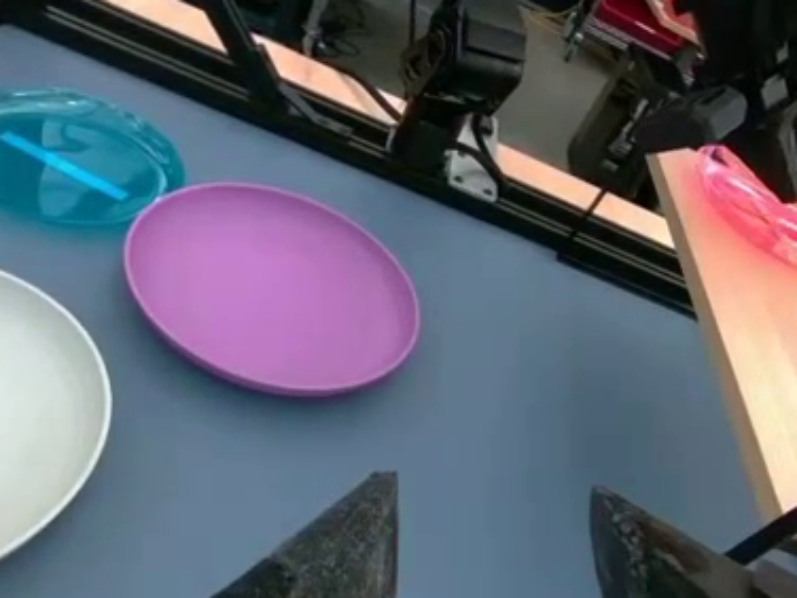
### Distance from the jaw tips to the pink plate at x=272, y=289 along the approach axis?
36 centimeters more.

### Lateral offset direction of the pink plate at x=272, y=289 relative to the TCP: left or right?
It's left for the pink plate at x=272, y=289.

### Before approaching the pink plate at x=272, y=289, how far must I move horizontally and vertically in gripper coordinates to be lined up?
It's 11 centimeters left and 5 centimeters down in the gripper's frame.

